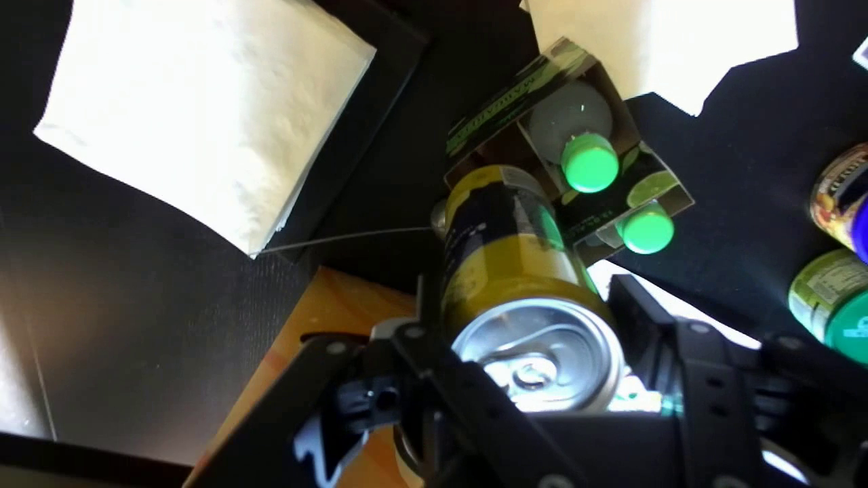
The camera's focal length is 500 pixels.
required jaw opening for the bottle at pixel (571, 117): 0.04 m.
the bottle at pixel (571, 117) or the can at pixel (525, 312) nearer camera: The can.
